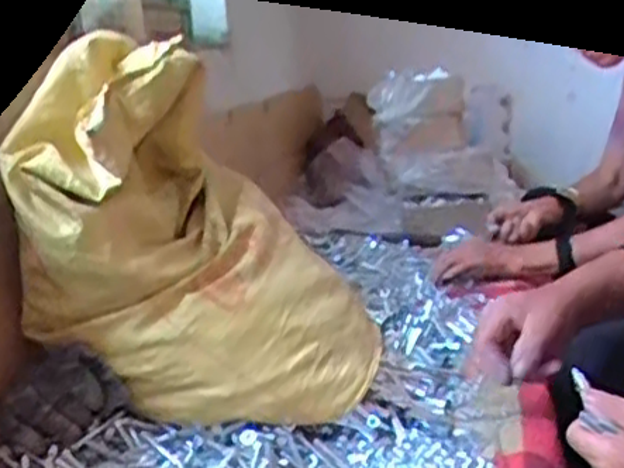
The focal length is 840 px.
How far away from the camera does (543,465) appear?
0.814 meters

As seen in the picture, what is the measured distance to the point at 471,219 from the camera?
1945mm

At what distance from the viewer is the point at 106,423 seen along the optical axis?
81.4cm

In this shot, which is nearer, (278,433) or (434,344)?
(278,433)

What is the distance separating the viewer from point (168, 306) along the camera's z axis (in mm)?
808

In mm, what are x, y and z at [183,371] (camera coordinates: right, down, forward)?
(-120, 128, 790)

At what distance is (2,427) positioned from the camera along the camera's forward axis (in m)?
0.795

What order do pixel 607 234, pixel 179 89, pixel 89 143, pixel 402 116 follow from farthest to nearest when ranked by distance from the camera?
pixel 402 116 > pixel 607 234 > pixel 179 89 > pixel 89 143

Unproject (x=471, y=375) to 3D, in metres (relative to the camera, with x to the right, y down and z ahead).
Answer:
(0.208, 0.185, 1.088)

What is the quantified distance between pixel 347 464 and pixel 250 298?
19.4cm

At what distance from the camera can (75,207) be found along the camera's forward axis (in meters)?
0.741

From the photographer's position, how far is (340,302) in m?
0.973

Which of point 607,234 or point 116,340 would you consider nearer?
point 116,340

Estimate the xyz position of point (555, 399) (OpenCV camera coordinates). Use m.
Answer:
(0.252, 0.172, 0.861)

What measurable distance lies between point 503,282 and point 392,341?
0.413m

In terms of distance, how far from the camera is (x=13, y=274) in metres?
0.822

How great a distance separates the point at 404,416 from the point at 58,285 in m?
0.389

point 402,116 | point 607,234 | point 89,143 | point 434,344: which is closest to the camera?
point 89,143

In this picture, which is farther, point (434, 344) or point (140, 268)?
point (434, 344)

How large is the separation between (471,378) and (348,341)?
241 millimetres

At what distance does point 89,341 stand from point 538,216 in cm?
112.2

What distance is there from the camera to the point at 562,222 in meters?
1.701

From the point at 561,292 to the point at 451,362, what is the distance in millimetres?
186
